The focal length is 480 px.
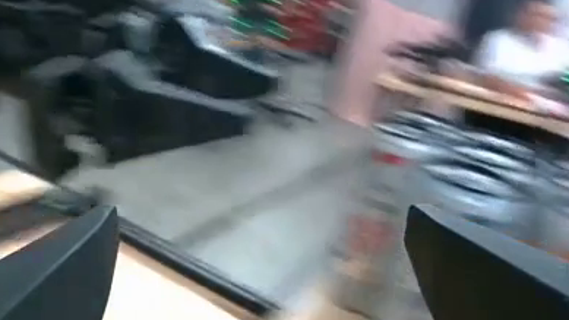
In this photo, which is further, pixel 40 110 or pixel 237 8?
pixel 237 8

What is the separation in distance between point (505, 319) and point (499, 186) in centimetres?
24.0

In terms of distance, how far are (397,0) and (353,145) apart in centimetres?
122.9

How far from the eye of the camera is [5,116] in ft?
10.453

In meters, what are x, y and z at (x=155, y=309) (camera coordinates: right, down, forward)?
(-0.156, 0.181, 0.564)

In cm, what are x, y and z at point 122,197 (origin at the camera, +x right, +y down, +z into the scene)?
(-88.2, 20.6, 249.9)

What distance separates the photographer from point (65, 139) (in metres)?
0.216

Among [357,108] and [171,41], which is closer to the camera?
[171,41]

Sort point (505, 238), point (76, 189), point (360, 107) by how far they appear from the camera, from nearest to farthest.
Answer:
1. point (505, 238)
2. point (76, 189)
3. point (360, 107)

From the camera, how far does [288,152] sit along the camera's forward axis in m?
3.728

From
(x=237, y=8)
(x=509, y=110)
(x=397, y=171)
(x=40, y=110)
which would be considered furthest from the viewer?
(x=237, y=8)

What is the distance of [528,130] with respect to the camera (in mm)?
2756

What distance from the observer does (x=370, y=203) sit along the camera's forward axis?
0.379m

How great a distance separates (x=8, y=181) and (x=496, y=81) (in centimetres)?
269.9

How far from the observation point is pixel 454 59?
3100 millimetres

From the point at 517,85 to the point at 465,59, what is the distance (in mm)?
392

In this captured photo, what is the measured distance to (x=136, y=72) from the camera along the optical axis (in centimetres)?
23.7

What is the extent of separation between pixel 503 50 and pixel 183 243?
2.137m

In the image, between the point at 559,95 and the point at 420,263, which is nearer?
the point at 420,263

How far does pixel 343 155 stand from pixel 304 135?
463mm

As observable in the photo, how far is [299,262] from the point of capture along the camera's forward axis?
2313 mm

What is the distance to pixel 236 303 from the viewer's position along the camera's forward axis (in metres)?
0.610

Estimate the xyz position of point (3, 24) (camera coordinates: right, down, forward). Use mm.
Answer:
(-169, -82, 265)
